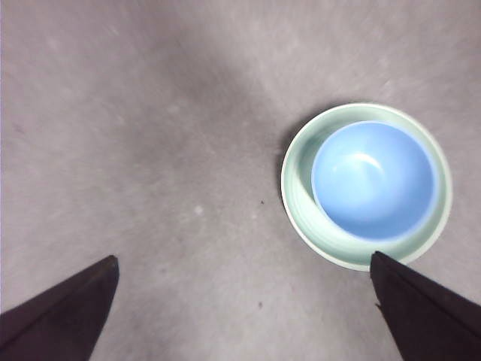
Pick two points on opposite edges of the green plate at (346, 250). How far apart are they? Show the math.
Physical size ~ 20.6 cm
Edge pixels: (284, 201), (449, 169)
Apparent size = sqrt((449 - 284)**2 + (201 - 169)**2) = 168 px
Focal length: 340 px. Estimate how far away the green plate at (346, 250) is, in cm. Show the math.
Distance from the camera = focal length * physical size / apparent size = 340 * 20.6 / 168 = 41.7 cm
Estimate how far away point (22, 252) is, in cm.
41.4
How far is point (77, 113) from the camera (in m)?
0.44
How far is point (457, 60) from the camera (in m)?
0.44
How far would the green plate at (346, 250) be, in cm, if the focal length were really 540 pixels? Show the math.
Distance from the camera = focal length * physical size / apparent size = 540 * 20.6 / 168 = 66.2 cm
